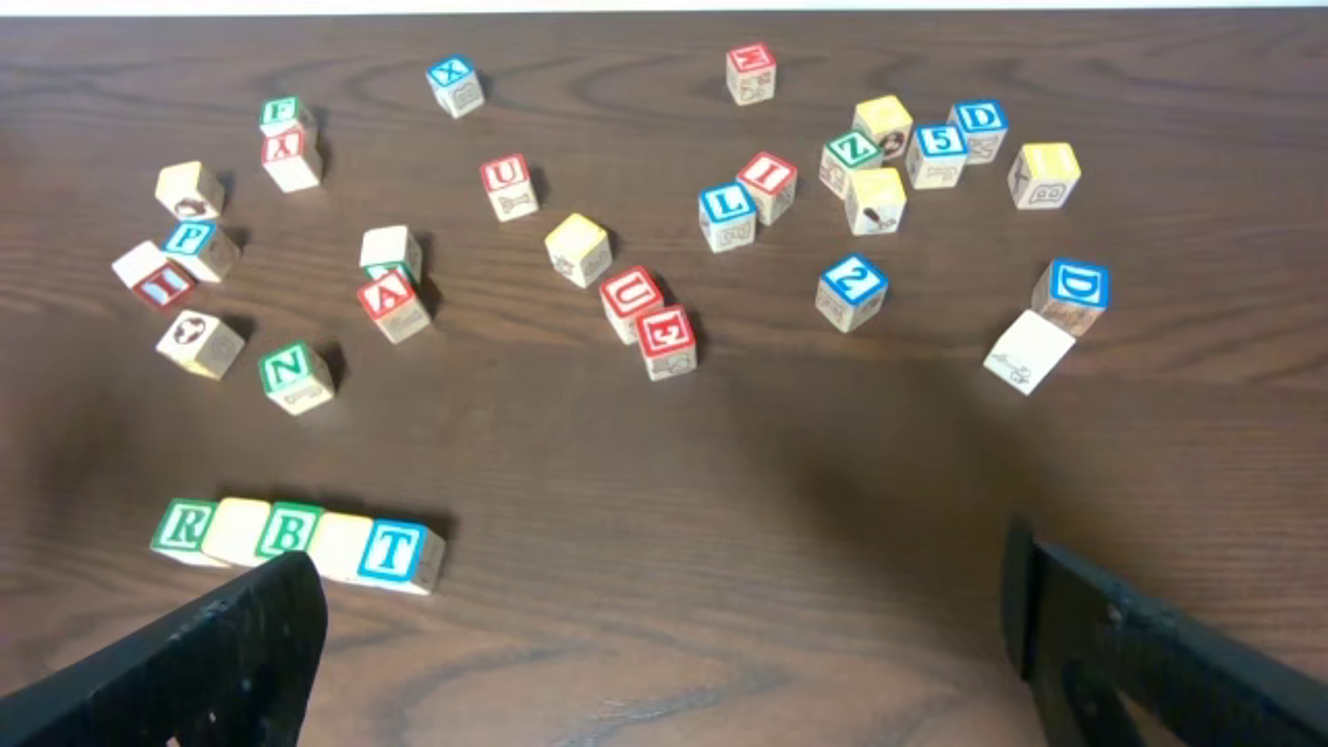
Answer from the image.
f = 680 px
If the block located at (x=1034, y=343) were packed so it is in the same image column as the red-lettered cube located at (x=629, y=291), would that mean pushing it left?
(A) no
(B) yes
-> B
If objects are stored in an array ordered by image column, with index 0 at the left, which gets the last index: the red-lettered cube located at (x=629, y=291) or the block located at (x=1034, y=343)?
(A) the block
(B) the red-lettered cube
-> A
